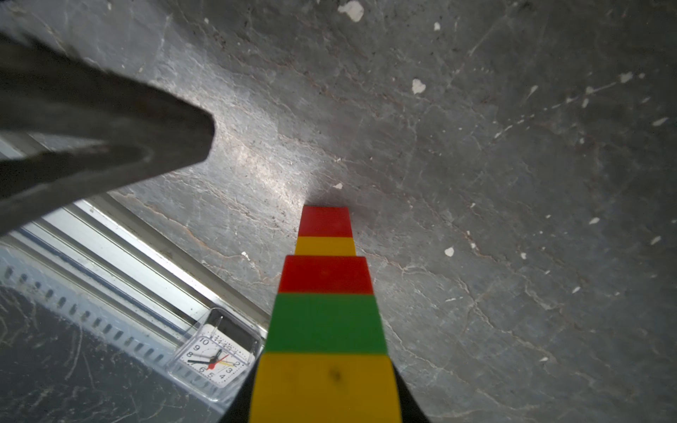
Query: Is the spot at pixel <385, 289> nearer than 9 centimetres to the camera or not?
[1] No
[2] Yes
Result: [1]
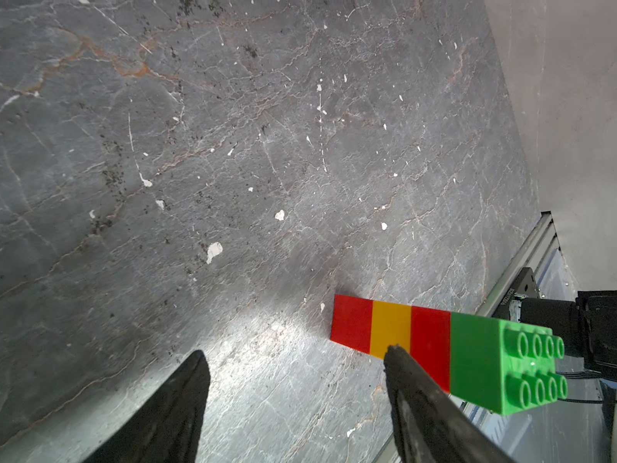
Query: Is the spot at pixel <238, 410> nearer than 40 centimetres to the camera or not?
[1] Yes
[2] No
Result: [1]
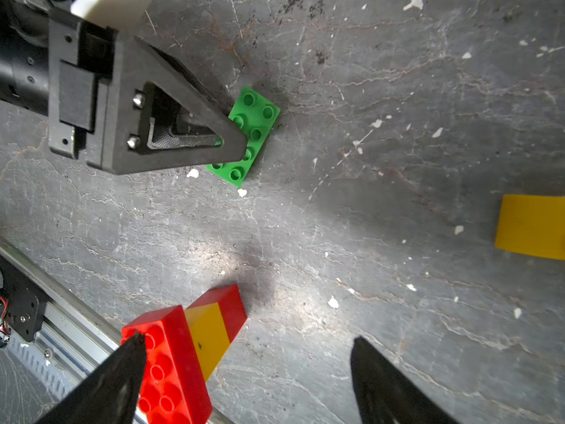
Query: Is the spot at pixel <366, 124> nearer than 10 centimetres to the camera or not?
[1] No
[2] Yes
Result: [1]
